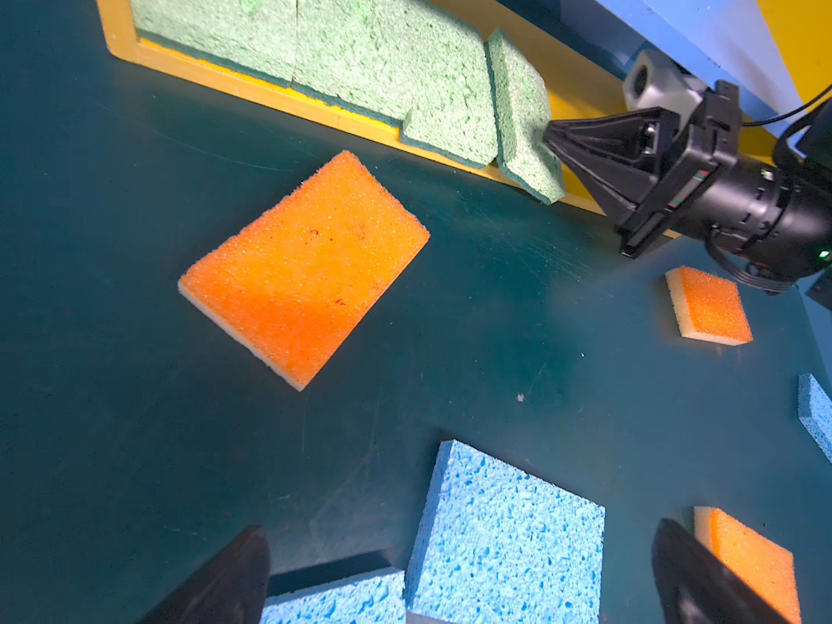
Operator: To help a person at the camera spot the small orange sponge seen at <288, 285>, should I tell them it's right or left of the green sponge seen at <531, 164>?
Robot: Left.
Operator: In the horizontal range covered by the small orange sponge seen at <288, 285> and the green sponge seen at <531, 164>, is the small orange sponge seen at <288, 285> at the left or right end?
Robot: Left.
Operator: If the camera's near clipping plane were pushed steadily outward, which of the green sponge seen at <531, 164> or the small orange sponge seen at <288, 285> would get clipped first?
Robot: The small orange sponge.
Operator: If you rotated this photo by 180 degrees, would the green sponge seen at <531, 164> be the higher of the two, compared with the small orange sponge seen at <288, 285>?
Robot: No.
